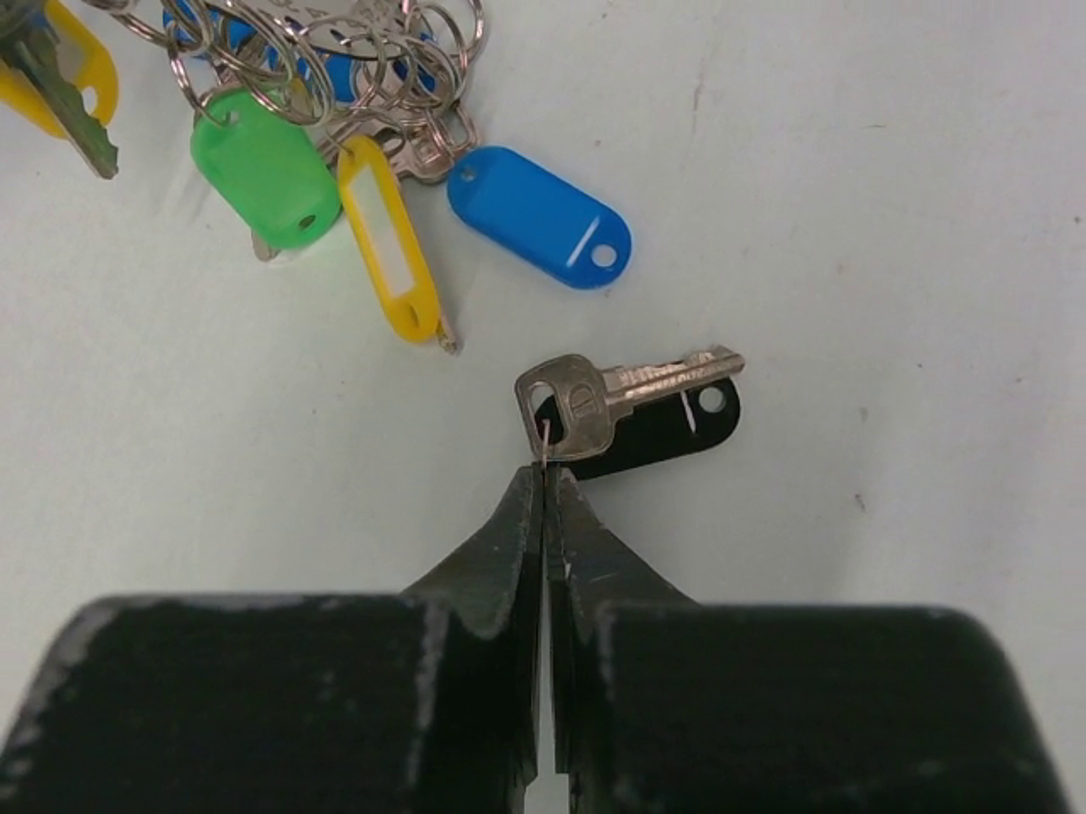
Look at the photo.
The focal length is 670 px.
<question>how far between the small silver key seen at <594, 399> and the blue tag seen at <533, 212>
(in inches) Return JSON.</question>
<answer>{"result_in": 1.9}</answer>
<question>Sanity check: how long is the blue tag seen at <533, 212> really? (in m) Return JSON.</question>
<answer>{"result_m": 0.049}</answer>
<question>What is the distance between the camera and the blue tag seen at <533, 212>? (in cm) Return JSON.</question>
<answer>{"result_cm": 16.3}</answer>
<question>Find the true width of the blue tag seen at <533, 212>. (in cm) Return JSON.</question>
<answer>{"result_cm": 2.1}</answer>
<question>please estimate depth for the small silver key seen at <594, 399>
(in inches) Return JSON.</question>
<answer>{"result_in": 6.2}</answer>
